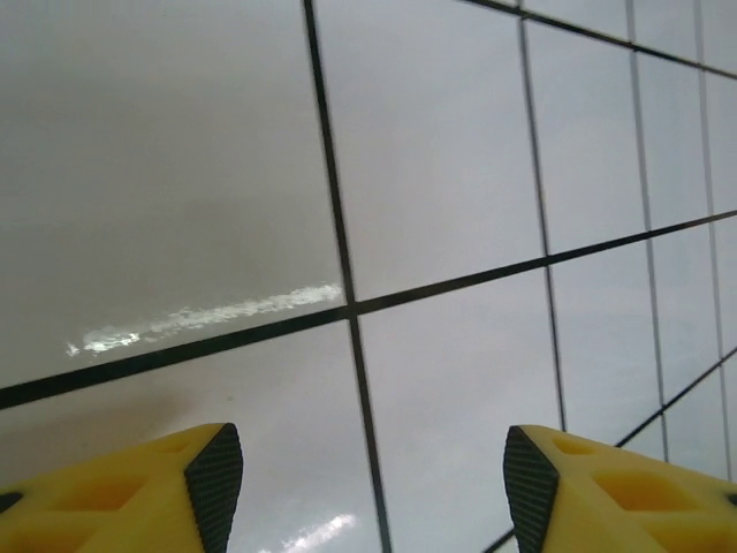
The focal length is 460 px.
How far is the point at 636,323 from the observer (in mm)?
238

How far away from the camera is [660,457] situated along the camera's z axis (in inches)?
10.03

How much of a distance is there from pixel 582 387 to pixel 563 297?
0.144ft

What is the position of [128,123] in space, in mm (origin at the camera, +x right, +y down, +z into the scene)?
(-51, -33, 97)

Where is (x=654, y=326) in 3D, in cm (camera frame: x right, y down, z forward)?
(16.0, 2.6, 25.1)

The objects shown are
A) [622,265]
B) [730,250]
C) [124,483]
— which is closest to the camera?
[124,483]

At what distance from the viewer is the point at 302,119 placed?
12.2cm

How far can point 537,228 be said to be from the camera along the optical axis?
186 mm

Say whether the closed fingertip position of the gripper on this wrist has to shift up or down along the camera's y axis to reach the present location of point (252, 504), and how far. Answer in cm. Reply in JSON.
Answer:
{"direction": "down", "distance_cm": 2.2}

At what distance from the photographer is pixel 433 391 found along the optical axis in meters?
0.15

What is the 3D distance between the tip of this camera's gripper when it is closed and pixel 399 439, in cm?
5.1

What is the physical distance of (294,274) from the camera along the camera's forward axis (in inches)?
4.75

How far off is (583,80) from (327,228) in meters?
0.16

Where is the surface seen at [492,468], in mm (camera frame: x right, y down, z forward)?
(47, 70, 168)

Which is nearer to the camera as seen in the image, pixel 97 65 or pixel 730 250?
pixel 97 65

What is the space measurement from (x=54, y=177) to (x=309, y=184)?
0.06 meters

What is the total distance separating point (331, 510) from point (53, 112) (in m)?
0.12

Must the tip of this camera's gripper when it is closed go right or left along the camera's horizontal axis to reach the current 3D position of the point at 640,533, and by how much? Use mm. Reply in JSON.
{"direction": "right", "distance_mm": 32}

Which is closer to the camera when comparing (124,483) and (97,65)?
(124,483)

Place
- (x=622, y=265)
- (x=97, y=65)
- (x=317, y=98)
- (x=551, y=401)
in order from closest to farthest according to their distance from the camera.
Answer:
(x=97, y=65)
(x=317, y=98)
(x=551, y=401)
(x=622, y=265)

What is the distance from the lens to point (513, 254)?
0.18 metres

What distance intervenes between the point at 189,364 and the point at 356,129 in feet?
0.26

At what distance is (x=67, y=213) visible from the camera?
9.1 cm

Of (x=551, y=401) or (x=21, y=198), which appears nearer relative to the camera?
(x=21, y=198)

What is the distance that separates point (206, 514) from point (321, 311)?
2.33 inches

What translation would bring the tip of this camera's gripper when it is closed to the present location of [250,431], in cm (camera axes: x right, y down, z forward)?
(-3.0, 0.4, 1.9)

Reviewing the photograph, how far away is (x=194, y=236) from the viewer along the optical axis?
105 millimetres
